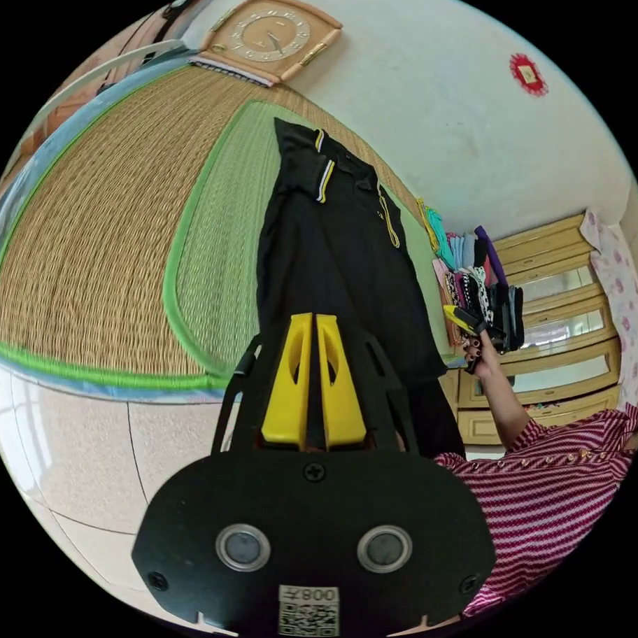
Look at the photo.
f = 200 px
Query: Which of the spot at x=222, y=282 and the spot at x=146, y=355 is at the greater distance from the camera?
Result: Between the spot at x=222, y=282 and the spot at x=146, y=355, the more distant from the lens is the spot at x=222, y=282.
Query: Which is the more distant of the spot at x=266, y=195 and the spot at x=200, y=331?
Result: Between the spot at x=266, y=195 and the spot at x=200, y=331, the more distant from the lens is the spot at x=266, y=195.
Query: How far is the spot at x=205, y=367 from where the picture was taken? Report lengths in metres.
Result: The spot at x=205, y=367 is at a depth of 0.139 metres.
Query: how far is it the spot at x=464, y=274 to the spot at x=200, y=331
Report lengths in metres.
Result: The actual distance between the spot at x=464, y=274 and the spot at x=200, y=331 is close to 0.832 metres.
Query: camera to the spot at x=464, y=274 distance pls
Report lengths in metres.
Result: The z-distance from the camera to the spot at x=464, y=274 is 0.621 metres.
